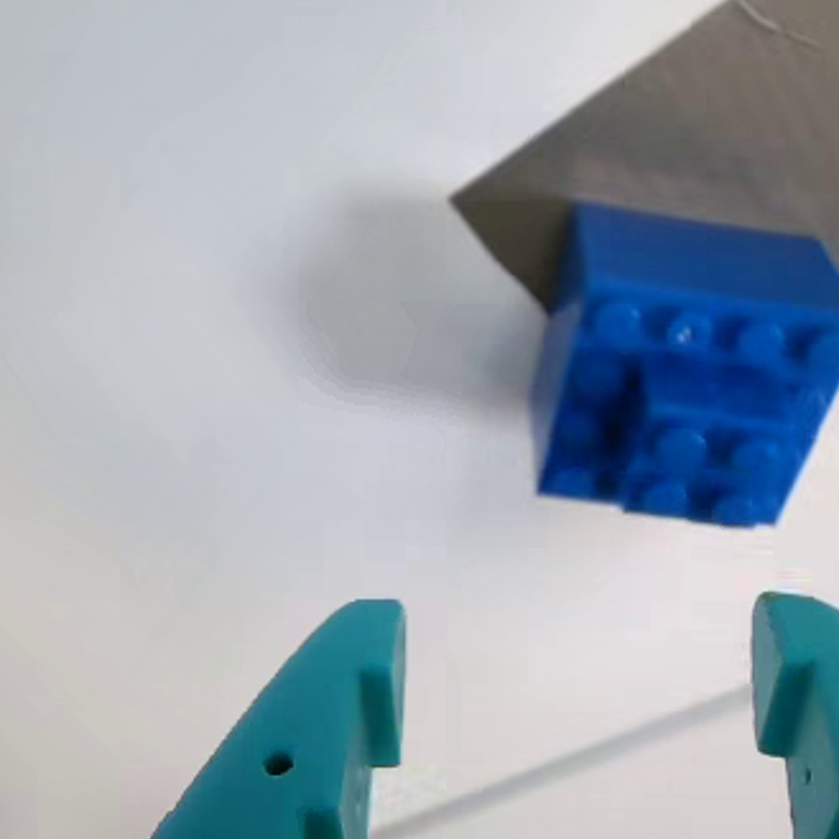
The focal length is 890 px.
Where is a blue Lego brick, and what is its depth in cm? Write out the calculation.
Location: (689, 386)
Opposite edges: (676, 516), (724, 227)
Apparent span = sqrt((724 - 676)^2 + (516 - 227)^2) = 293 px
True span ≈ 3.2 cm
Distance from the camera = focal length * true span / apparent span = 890 * 3.2 / 293 = 9.7 cm
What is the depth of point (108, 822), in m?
0.186
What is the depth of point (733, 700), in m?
0.159
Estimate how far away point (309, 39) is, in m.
0.089
